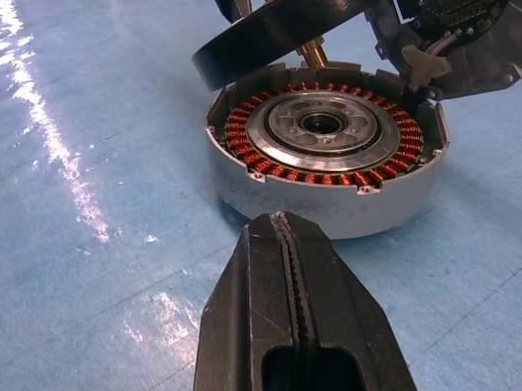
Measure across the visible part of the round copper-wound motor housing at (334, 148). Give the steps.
Physical span: about 8.9 cm
Edge pixels: (206, 117), (436, 174)
Apparent span = sqrt((436 - 206)^2 + (174 - 117)^2) = 237 px
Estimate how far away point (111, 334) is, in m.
0.13
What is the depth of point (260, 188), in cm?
13.5
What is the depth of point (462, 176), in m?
0.18
